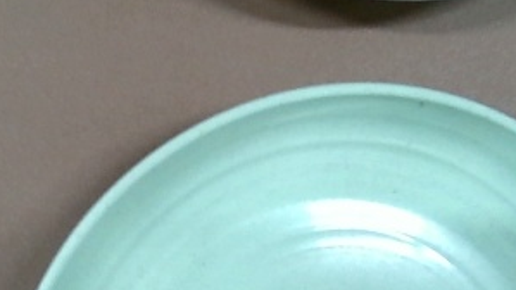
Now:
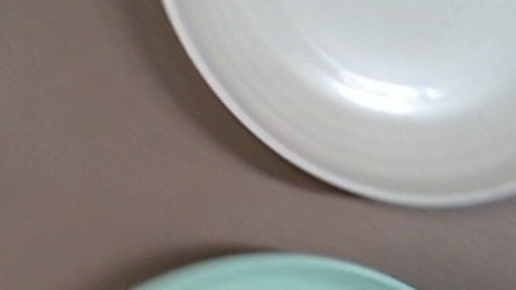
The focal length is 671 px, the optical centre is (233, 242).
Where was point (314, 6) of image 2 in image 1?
out of view
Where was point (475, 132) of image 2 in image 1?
out of view
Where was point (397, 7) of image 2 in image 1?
out of view
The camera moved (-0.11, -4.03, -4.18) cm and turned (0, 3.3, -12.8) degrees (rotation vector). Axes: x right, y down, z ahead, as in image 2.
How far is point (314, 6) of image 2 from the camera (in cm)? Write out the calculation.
In image 1: out of view, so can't triangulate
Depth by eye: about 23.6 cm
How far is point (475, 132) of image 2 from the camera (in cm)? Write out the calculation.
In image 1: out of view, so can't triangulate
Depth by eye: about 24.5 cm
